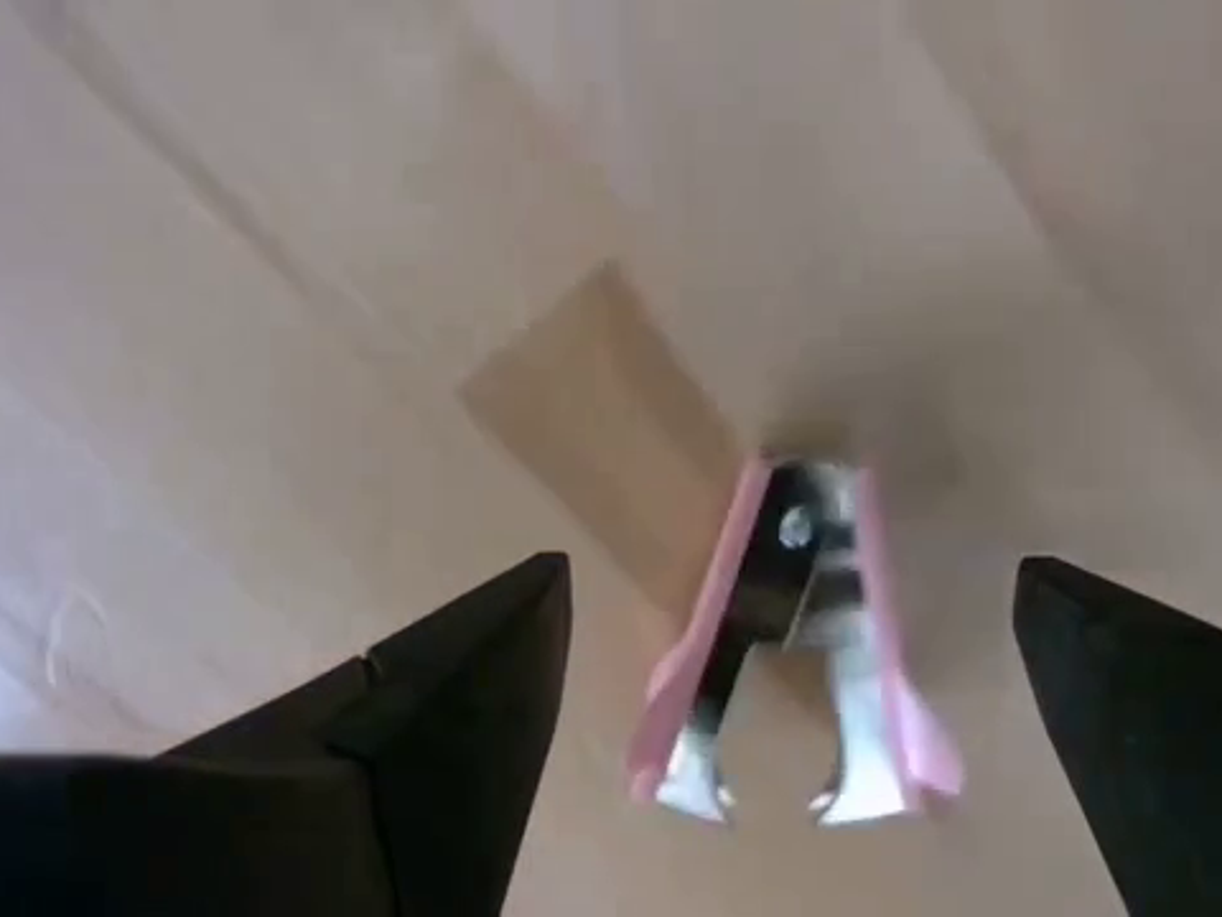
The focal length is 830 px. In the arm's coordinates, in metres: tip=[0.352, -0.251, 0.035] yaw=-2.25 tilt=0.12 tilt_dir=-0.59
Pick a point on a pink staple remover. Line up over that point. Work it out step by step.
Pink staple remover: at (800, 587)
Going straight down, the gripper lands at: (795, 582)
Error right in the picture ≈ 0.001 m
Error up in the picture ≈ -0.001 m
Picture right, in the arm's axes = (cos(yaw), sin(yaw)) = (cos(-2.25), sin(-2.25)) = (-0.628, -0.778)
Picture up, in the arm's axes = (-sin(yaw), cos(yaw)) = (0.778, -0.628)
Move = error right × picture right + error up × picture up = 0.001 × (-0.628, -0.778) + (-0.001) × (0.778, -0.628) = (-0.001, 0.000) m
Goal = tip + move = (0.352, -0.251) + (-0.001, 0.000) = (0.351, -0.251) m
Length of the move = √((-0.001)² + 0.000²) = 0.001 m
Already lined up (within 0.02 m)? 0.001 < 0.02, so yes
